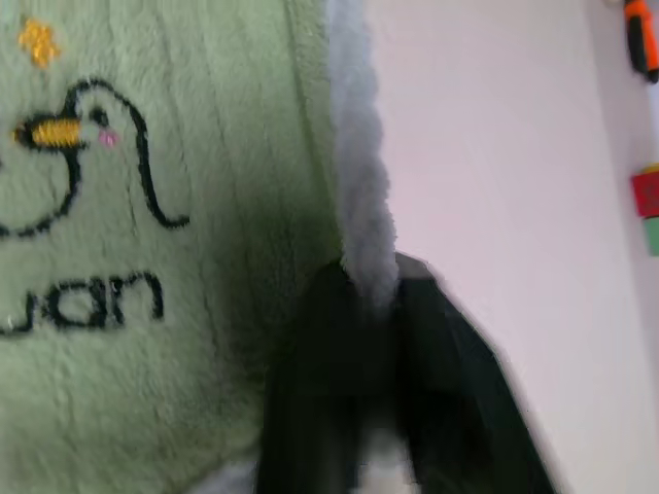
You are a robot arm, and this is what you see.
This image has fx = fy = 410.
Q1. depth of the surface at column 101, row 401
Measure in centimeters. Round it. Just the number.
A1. 8

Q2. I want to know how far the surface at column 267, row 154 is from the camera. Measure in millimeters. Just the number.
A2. 102

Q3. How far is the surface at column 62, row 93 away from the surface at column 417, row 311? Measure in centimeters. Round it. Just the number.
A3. 8

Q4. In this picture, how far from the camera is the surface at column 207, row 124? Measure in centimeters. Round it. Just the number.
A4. 10

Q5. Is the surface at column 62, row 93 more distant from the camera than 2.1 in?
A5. yes

